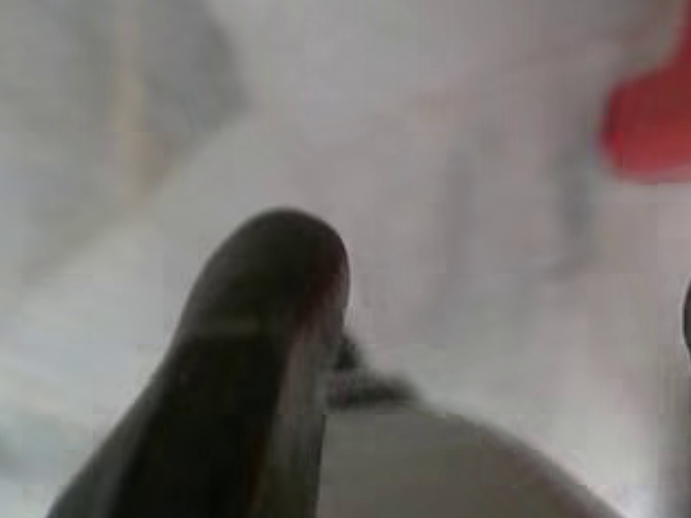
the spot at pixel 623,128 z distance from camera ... 57.4 cm
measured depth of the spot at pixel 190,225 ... 62.2 cm
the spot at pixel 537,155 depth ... 61.7 cm
